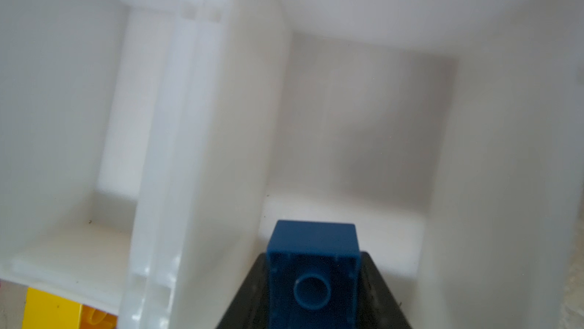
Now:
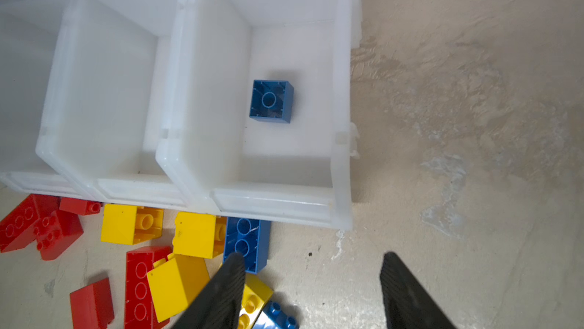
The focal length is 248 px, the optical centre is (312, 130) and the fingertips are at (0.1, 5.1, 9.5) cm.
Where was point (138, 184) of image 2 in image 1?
[85, 288]
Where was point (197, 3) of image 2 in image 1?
[226, 13]
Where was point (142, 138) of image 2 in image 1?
[97, 171]
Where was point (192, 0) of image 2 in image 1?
[216, 2]
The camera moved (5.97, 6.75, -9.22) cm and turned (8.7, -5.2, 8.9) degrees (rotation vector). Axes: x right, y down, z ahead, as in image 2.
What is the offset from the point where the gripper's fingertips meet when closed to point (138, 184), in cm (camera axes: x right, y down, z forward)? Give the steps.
Match in image 1: (85, 288)
Lens distortion: small
With the camera's turn undone = (85, 288) rotated by (-8.7, 5.2, -8.9) degrees = (129, 367)
Shift in y = 367 - 184 = 183 px
Pixels from centre = 367 - 130 = 237 px
Depth = (focal length * move down - pixels from centre * move ahead) / shift = (248 * 6.75 - 237 * (-9.22)) / 183 = (1674 - (-2185.14)) / 183 = 3859.14 / 183 = 21.1 cm
Right of the camera ~ -14.9 cm
Down from the camera ~ 4.3 cm
Offset = (right, down, depth) - fingertips = (-14.9, 4.3, 21.1) - (0.1, 5.1, 9.5) = (-15.0, -0.8, 11.6) cm
Between the fingers? no
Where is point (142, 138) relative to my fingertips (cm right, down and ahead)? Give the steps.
Match in image 1: (97, 171)
Lens distortion: small
With the camera's turn undone = (97, 171) rotated by (-8.7, 5.2, -8.9) degrees = (136, 237)
Shift in y = 237 - 138 = 99 px
Pixels from centre = 237 - 130 = 107 px
Depth = (focal length * move down - pixels from centre * move ahead) / shift = (248 * 6.75 - 107 * (-9.22)) / 99 = (1674 - (-986.54)) / 99 = 2660.54 / 99 = 26.9 cm
Right of the camera = (x - centre x) * depth / focal length = (142 - 312) * 26.9 / 248 = -18.4 cm
Down from the camera = (y - centre y) * depth / focal length = (138 - 130) * 26.9 / 248 = 0.9 cm
Offset = (right, down, depth) - fingertips = (-18.4, 0.9, 26.9) - (0.1, 5.1, 9.5) = (-18.5, -4.2, 17.4) cm
Between the fingers? no
